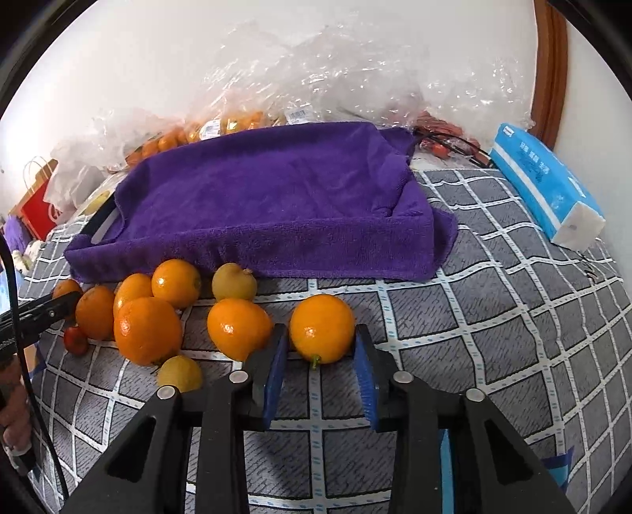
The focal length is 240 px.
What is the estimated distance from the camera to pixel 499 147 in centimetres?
21.0

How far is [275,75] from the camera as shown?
29.7cm

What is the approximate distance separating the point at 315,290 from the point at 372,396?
0.275ft

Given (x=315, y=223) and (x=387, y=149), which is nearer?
(x=315, y=223)

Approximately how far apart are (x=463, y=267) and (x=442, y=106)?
31.5 centimetres

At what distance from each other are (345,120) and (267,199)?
190mm

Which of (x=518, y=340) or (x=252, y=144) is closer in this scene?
(x=518, y=340)

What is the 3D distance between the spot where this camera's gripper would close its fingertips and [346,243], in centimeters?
5.3

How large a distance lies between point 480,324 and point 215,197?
0.24 meters

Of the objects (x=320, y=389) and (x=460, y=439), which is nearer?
(x=460, y=439)

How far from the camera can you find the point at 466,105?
0.881 feet

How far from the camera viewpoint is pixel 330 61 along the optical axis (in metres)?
0.24

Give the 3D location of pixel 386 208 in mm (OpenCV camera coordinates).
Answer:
(49, -46, 175)

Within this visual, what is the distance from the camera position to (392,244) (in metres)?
0.13

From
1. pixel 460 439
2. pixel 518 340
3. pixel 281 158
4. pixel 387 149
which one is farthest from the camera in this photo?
pixel 281 158

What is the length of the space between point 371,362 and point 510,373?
8.4 cm

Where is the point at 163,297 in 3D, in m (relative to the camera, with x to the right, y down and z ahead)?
(-0.097, 0.017, 0.126)

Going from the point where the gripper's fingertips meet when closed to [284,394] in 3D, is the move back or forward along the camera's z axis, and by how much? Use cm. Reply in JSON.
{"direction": "back", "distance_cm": 2.6}

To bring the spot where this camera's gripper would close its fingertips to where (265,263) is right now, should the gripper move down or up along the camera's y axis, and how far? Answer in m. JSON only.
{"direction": "up", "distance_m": 0.040}

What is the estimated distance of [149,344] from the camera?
9.6cm

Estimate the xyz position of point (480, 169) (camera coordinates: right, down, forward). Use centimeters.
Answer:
(19.1, -12.0, 22.7)

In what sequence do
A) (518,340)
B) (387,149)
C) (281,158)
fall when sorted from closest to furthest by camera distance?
(518,340) < (387,149) < (281,158)

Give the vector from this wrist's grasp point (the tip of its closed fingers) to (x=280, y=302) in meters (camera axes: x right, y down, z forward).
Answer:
(-0.025, -0.017, 0.013)

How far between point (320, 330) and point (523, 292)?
13.8 centimetres

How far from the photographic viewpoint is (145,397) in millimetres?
99

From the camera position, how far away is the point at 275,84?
304mm

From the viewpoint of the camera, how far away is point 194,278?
0.14 metres
